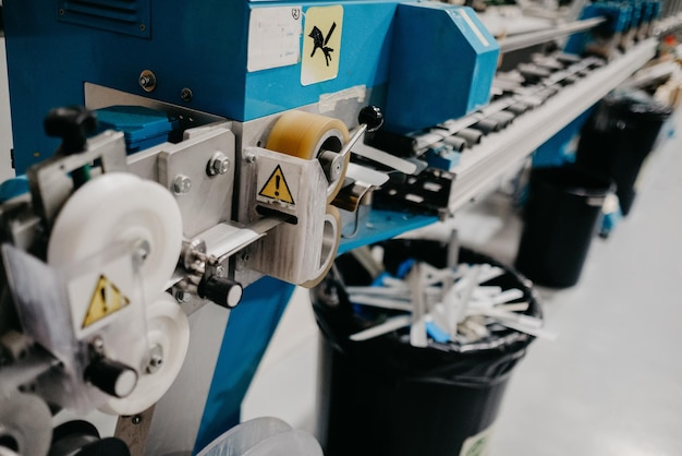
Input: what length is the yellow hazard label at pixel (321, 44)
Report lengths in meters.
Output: about 0.115 meters
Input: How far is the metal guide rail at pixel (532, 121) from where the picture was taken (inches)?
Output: about 84.2 inches
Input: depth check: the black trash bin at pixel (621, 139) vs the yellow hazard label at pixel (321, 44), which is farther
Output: the black trash bin
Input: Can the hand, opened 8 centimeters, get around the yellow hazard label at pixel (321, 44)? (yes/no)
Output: yes
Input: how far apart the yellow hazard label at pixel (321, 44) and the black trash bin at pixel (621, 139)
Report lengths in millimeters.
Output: about 2531 millimeters
